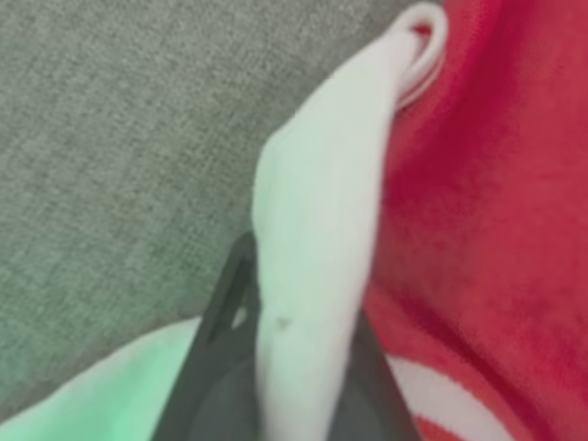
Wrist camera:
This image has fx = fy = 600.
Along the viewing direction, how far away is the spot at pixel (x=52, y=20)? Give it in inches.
Looks like 4.1 inches.
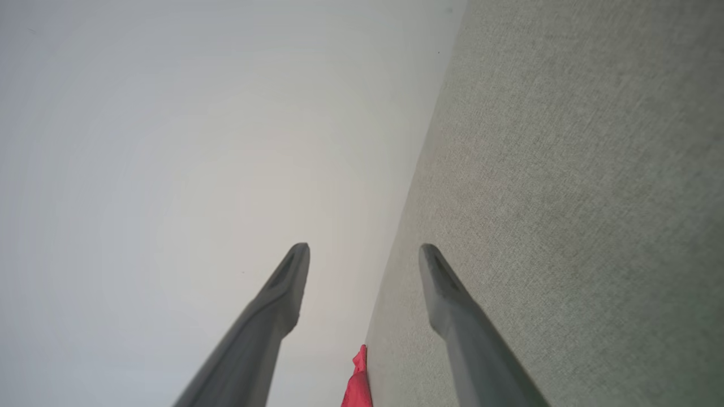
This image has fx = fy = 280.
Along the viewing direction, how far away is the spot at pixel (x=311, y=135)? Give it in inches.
Looks like 22.7 inches.
